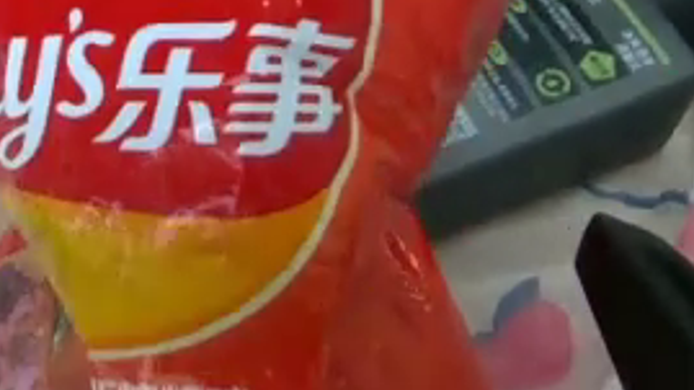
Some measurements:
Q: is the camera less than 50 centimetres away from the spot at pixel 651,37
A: yes
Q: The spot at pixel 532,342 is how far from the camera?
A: 23.3 centimetres
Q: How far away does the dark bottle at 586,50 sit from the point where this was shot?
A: 22.9 centimetres
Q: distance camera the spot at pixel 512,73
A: 22.7 centimetres
